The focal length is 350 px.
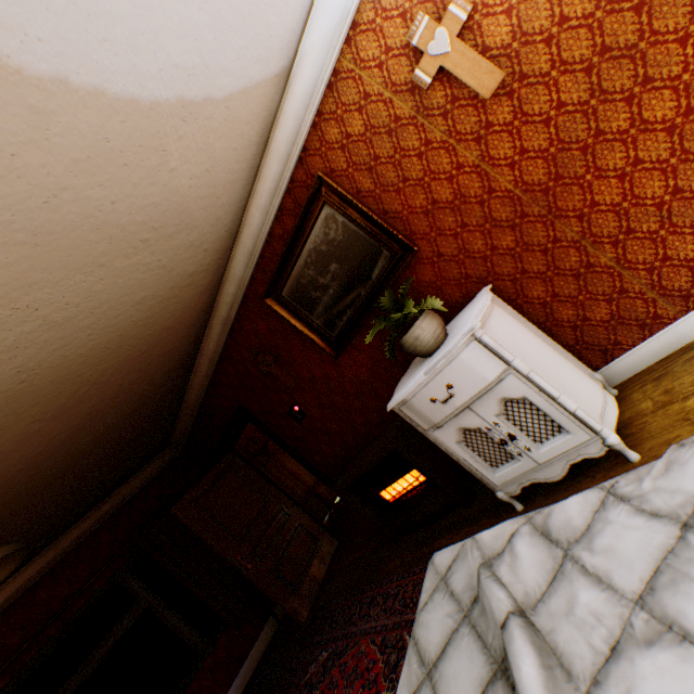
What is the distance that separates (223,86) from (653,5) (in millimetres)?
2236

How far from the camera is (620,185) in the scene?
2.03m

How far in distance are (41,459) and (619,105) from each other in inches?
194

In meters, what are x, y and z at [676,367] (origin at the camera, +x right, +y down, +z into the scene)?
(2.07, 0.13, 2.19)

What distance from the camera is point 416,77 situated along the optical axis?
85.5 inches

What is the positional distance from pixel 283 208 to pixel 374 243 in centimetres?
89

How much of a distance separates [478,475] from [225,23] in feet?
10.2

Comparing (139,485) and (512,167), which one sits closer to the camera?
(512,167)

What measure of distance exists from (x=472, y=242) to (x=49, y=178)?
246 centimetres

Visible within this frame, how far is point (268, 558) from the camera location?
15.7 feet

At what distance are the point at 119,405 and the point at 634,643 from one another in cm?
414

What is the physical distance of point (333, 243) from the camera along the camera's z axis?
117 inches

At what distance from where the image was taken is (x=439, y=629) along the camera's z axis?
3.25 ft

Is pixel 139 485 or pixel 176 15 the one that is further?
pixel 139 485

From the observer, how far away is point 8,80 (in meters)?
1.26

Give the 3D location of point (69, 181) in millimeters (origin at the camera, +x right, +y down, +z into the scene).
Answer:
(-1338, -799, 1676)

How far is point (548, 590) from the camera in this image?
2.58 ft

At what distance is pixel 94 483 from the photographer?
4.45 metres

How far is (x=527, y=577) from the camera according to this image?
858 mm

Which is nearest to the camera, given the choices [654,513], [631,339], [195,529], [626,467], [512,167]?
[654,513]

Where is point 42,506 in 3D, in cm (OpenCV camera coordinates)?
(-325, 171, 370)

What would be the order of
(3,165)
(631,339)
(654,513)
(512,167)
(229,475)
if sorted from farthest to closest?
(229,475) → (631,339) → (512,167) → (3,165) → (654,513)
